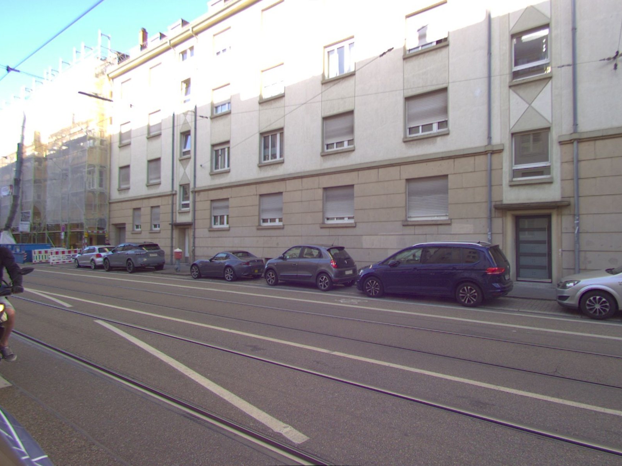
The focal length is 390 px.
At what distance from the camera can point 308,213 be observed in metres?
18.3

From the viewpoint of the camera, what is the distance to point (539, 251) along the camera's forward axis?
1285cm

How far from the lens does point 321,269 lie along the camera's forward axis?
12981mm

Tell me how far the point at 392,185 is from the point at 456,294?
256 inches

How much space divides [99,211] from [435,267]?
29.9m

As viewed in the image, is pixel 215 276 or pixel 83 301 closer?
pixel 83 301

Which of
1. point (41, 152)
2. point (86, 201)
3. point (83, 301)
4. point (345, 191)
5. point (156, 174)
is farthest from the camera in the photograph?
point (41, 152)

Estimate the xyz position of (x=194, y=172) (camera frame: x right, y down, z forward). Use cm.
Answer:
(-713, -362, 2395)

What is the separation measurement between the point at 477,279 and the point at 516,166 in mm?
5348

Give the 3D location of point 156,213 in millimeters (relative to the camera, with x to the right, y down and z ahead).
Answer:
(-10668, -1298, 26912)

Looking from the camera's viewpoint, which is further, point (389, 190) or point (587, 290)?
point (389, 190)

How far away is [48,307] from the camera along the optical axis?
29.5ft

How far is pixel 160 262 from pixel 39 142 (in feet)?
91.3

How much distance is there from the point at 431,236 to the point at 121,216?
79.1ft

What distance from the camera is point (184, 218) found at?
2458 cm

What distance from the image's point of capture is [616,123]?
11256 millimetres

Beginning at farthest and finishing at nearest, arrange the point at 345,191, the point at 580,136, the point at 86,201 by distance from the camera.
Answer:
the point at 86,201 → the point at 345,191 → the point at 580,136

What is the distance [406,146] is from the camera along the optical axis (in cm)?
1535

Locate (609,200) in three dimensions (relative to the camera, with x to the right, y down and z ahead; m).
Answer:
(8.79, -0.94, 11.30)

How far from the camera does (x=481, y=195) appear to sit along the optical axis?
13513mm

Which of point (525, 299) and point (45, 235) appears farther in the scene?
point (45, 235)

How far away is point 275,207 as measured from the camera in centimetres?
1987

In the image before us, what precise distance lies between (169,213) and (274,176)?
9552 millimetres
